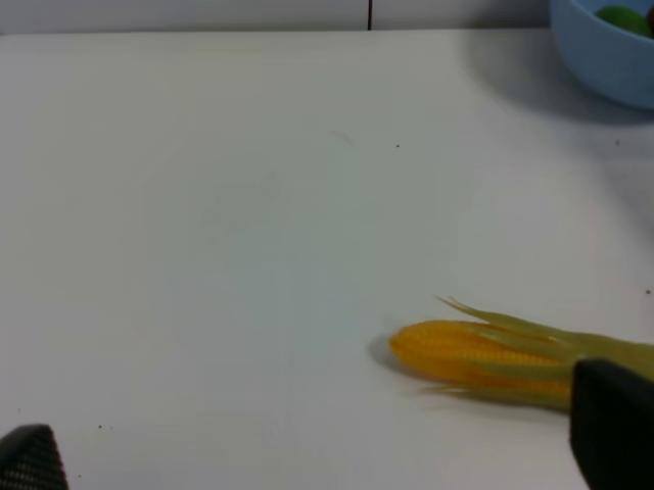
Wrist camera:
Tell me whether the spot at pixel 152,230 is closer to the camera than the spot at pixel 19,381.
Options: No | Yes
No
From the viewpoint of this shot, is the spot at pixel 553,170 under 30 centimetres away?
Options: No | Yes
No
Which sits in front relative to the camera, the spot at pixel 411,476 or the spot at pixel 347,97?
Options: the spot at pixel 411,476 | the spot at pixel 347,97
the spot at pixel 411,476
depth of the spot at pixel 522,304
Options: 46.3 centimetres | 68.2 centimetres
46.3 centimetres
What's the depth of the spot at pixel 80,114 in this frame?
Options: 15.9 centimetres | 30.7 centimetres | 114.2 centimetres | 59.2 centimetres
59.2 centimetres
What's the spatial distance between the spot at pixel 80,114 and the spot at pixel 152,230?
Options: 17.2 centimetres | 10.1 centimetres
17.2 centimetres
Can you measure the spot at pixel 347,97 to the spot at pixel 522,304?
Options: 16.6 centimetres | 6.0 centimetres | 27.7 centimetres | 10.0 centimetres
27.7 centimetres
